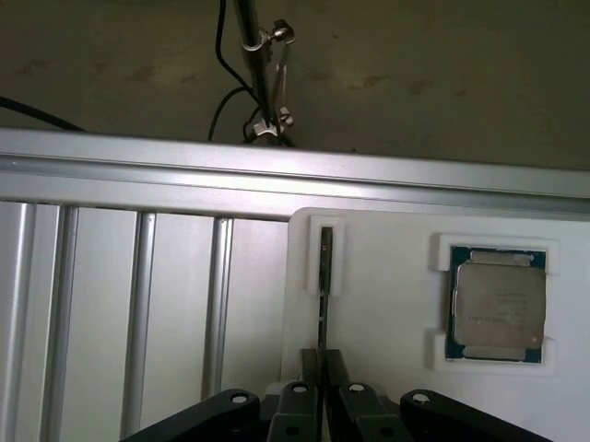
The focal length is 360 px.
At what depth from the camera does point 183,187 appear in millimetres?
185

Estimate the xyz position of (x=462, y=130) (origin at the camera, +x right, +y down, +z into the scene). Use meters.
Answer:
(0.502, -0.284, 1.077)

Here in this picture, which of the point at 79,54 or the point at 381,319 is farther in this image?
the point at 79,54

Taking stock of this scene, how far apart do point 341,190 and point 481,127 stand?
3.533 feet

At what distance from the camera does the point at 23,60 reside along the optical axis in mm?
1053

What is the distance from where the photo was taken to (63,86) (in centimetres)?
105.1

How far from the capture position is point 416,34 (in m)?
1.098

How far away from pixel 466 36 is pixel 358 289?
1219mm

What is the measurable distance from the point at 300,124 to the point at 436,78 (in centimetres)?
44.0

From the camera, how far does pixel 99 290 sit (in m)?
0.185

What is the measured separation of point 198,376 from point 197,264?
5.7 cm

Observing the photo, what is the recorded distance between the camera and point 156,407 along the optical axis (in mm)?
184

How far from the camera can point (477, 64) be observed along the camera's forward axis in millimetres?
1098

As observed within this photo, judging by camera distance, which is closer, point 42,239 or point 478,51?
point 42,239

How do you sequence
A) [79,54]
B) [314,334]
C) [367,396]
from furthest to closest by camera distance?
[79,54] > [314,334] > [367,396]

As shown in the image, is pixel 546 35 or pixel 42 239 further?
pixel 546 35

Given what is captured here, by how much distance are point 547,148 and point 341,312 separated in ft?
3.936

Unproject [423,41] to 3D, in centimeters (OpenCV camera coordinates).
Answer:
(39.4, -56.0, 109.7)

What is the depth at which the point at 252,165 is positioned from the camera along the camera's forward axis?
18.7 cm

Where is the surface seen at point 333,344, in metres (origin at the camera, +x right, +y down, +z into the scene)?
(0.019, 0.058, 0.175)

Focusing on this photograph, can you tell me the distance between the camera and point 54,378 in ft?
0.604

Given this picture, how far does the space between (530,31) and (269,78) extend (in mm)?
1082

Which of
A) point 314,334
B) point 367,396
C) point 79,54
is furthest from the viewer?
point 79,54
